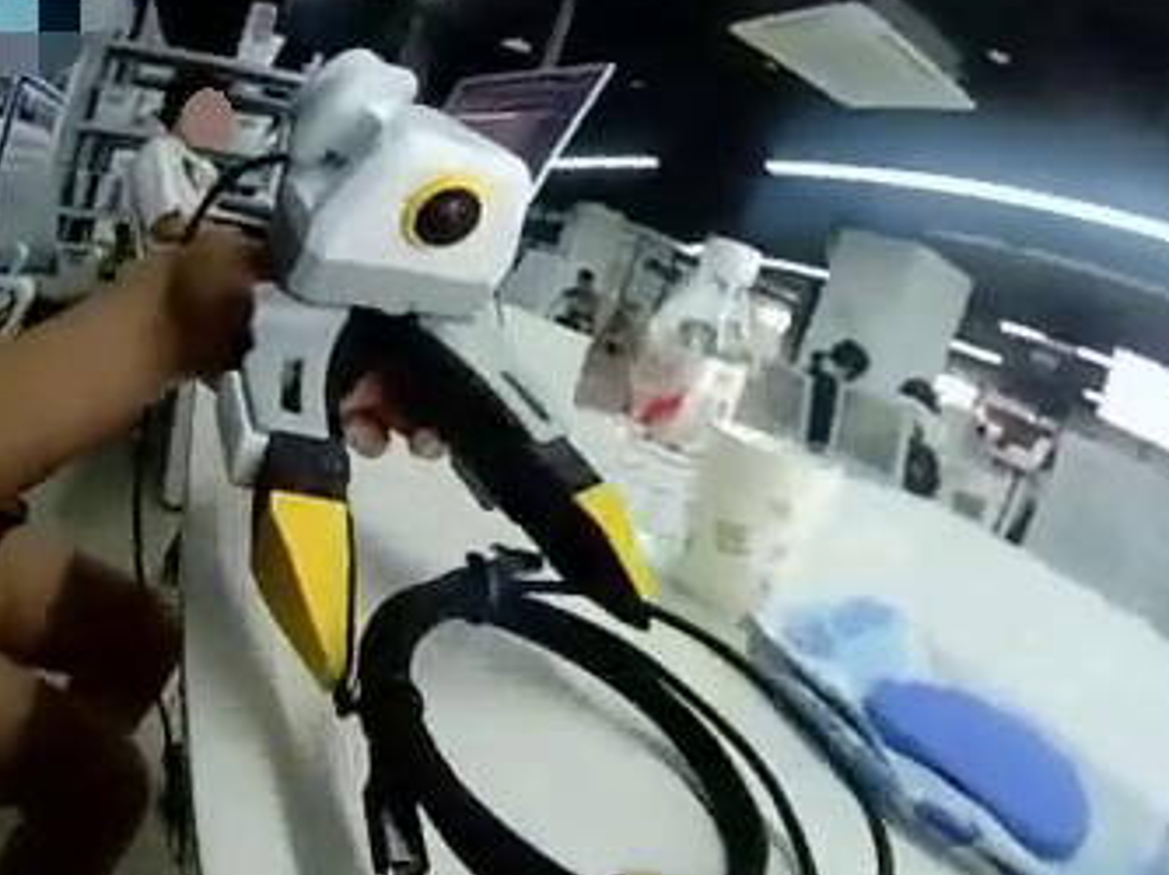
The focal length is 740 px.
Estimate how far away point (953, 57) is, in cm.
252.3
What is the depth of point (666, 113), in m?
4.843
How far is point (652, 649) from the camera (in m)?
0.300
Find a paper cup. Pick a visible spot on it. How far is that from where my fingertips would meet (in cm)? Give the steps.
Where the fingertips would meet: at (622, 855), depth: about 12.8 cm
Paper cup: at (761, 505), depth: about 33.5 cm
Ahead = object depth - fingertip depth = 33.5 - 12.8 = 20.7 cm
Right of the fingertips: about 8.2 cm
Down from the fingertips: about -7.7 cm
Total distance = sqrt(ahead^2 + right^2 + down^2) = sqrt(20.7^2 + 8.2^2 + (-7.7)^2) = 23.6 cm
